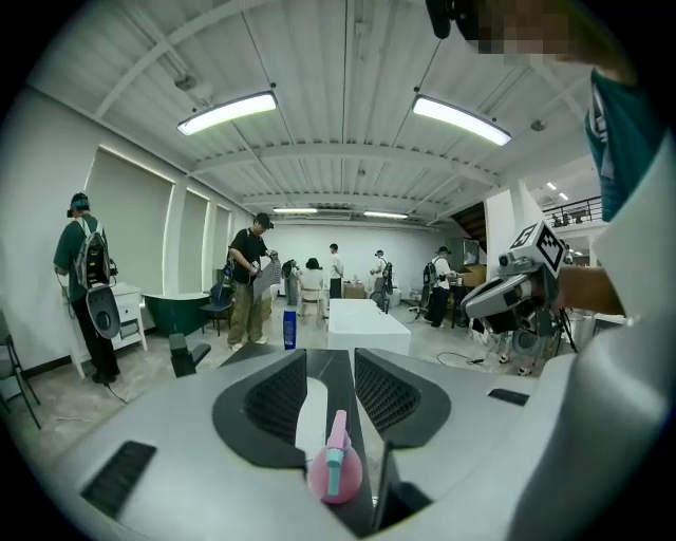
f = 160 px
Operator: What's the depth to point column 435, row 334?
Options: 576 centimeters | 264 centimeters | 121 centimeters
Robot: 264 centimeters
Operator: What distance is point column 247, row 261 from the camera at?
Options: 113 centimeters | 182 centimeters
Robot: 182 centimeters
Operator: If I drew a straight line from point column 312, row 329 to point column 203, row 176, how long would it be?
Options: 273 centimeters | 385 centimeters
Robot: 385 centimeters
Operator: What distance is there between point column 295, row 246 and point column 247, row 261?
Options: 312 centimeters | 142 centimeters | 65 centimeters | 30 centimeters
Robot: 312 centimeters
